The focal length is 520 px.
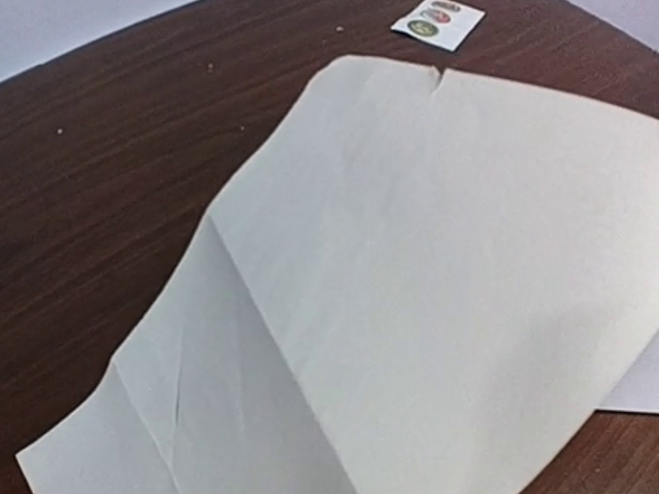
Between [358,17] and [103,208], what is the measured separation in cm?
33.0

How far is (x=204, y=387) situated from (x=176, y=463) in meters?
0.028

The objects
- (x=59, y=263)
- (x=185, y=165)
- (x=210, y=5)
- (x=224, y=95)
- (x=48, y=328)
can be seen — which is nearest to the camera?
(x=48, y=328)

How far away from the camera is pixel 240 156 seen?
36.3cm

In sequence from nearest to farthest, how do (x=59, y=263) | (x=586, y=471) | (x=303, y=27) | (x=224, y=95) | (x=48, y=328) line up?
(x=586, y=471), (x=48, y=328), (x=59, y=263), (x=224, y=95), (x=303, y=27)

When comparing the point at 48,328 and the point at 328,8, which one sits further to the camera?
the point at 328,8

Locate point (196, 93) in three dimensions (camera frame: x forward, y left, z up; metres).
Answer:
(0.413, 0.109, 0.128)

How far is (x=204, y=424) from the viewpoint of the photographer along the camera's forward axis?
16.1 cm

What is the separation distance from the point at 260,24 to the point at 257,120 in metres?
0.167

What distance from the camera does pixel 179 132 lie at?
380mm

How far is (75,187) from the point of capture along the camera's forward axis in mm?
342

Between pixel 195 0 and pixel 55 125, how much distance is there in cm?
26.6

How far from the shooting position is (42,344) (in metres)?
0.263

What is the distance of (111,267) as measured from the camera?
299 mm

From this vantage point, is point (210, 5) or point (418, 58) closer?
point (418, 58)

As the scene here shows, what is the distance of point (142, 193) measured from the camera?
33.9cm

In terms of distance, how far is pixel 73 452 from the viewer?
0.224 metres

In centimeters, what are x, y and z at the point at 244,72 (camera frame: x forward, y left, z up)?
(43.4, 7.2, 15.2)

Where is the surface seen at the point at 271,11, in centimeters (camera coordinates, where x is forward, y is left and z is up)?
(51.4, 5.9, 24.9)

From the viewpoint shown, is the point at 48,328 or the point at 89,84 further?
the point at 89,84

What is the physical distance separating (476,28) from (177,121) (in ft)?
1.071

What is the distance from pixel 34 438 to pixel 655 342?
0.358 metres

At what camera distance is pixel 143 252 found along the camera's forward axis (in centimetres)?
30.7
